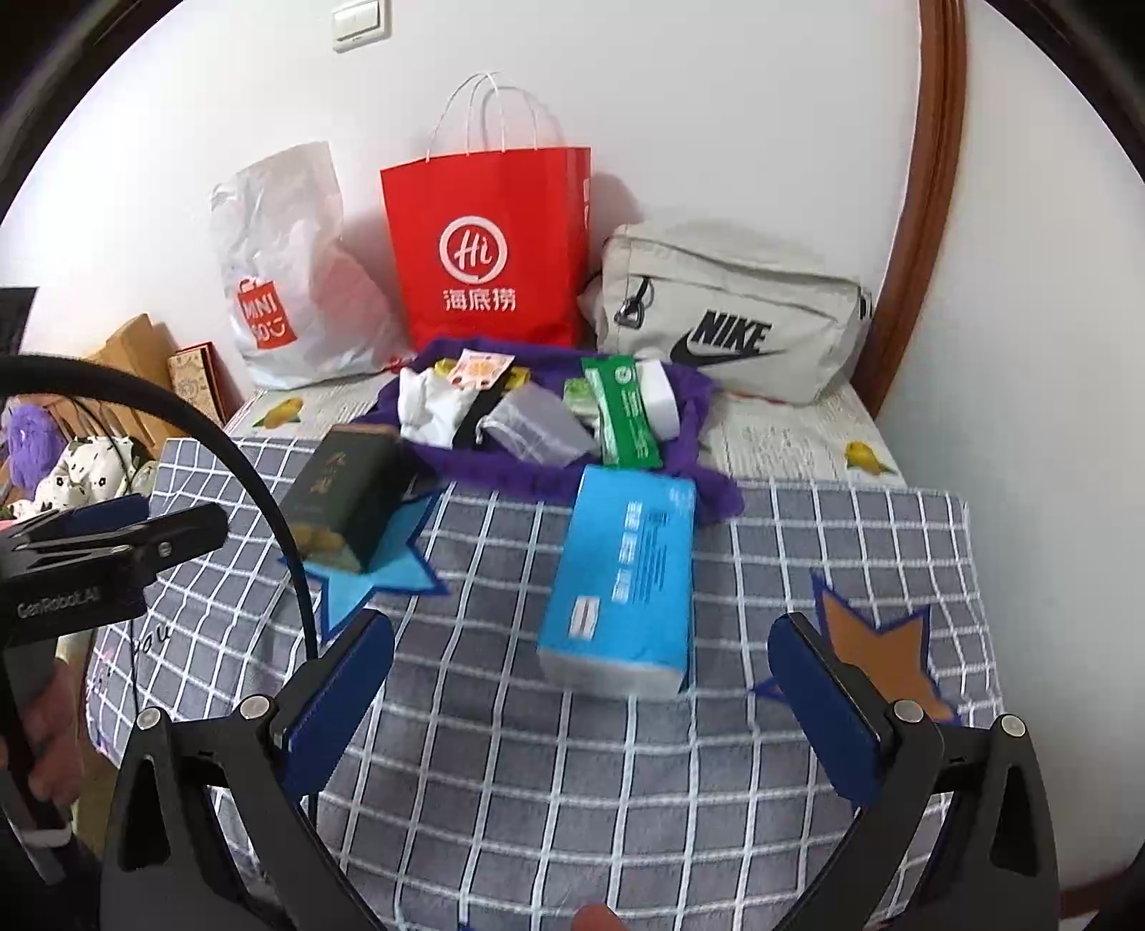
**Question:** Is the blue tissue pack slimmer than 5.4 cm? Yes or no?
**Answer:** No

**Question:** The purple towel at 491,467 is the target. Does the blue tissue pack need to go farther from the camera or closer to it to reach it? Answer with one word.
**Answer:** Farther

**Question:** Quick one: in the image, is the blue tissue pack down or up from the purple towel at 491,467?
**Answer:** Down

